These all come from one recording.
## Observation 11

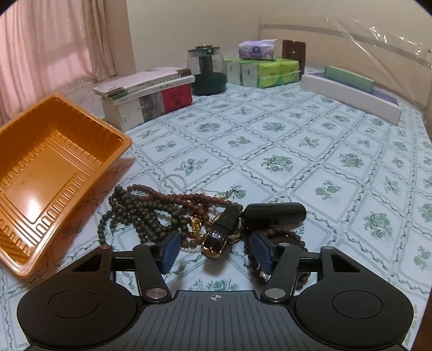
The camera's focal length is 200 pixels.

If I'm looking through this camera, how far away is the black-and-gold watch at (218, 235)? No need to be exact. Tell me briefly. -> Maybe 16 cm.
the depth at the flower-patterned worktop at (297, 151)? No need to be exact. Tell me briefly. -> 32 cm.
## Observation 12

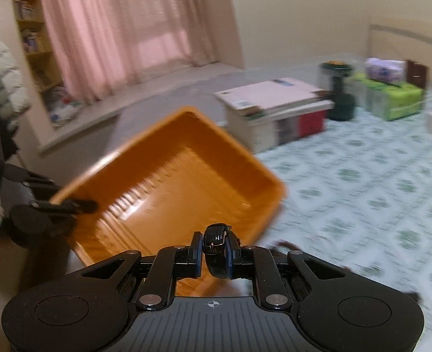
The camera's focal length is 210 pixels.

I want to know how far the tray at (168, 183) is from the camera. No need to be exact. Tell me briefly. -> Approximately 33 cm.
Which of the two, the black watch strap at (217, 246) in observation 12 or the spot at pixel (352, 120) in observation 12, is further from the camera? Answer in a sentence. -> The spot at pixel (352, 120) in observation 12 is further away.
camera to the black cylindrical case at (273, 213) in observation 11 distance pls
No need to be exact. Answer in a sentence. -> I'd estimate 20 cm.
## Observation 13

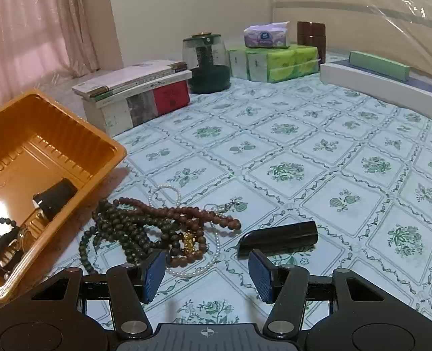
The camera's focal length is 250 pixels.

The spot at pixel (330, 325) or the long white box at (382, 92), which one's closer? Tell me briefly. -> The spot at pixel (330, 325).
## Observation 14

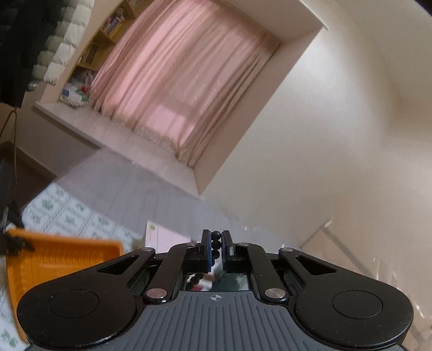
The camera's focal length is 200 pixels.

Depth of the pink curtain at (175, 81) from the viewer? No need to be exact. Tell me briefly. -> Around 180 cm.
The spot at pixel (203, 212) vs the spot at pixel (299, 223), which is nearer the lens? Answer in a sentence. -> The nearer one is the spot at pixel (203, 212).
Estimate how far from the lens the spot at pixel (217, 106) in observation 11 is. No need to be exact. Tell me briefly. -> 49 cm.
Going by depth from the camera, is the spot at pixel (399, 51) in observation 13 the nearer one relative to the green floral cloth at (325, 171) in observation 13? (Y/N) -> N
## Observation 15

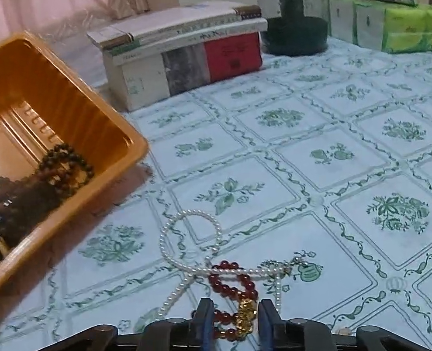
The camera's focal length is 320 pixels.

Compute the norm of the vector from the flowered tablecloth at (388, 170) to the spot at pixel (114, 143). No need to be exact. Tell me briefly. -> Around 25 cm.
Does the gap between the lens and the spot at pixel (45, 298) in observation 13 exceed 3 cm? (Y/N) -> Y
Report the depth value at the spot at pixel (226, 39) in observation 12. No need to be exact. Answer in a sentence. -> The depth is 135 cm.
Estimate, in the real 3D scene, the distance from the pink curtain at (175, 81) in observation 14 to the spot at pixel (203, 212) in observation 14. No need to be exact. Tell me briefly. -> Approximately 137 cm.
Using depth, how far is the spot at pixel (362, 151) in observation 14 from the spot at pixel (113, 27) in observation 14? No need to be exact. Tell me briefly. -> approx 274 cm
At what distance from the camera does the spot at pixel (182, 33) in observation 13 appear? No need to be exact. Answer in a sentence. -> The spot at pixel (182, 33) in observation 13 sits about 135 cm away.
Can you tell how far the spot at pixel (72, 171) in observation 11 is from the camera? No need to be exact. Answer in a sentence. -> The spot at pixel (72, 171) in observation 11 sits about 28 cm away.
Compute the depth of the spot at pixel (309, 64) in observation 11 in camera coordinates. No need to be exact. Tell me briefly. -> Roughly 120 cm.
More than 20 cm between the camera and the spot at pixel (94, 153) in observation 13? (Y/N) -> Y
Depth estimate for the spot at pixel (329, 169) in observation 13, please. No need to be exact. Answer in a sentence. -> It's about 31 cm away.
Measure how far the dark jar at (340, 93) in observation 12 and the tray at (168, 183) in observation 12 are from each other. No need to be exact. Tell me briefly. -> roughly 53 cm
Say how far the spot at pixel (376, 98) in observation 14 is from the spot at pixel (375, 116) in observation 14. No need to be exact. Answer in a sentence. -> I get 19 cm.
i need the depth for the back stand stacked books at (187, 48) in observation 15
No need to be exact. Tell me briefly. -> Roughly 44 cm from the viewpoint.
